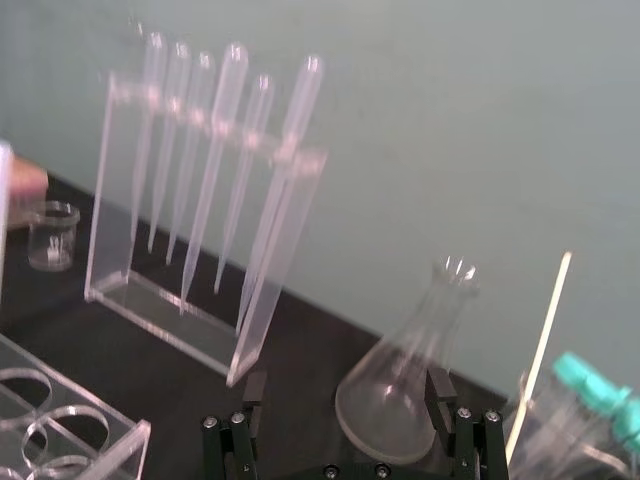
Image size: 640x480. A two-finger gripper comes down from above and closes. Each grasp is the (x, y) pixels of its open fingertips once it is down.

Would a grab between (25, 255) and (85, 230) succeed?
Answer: Yes

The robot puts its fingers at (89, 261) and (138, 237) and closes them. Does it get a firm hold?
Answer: No

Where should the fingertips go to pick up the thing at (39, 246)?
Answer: [[12, 239], [90, 241]]

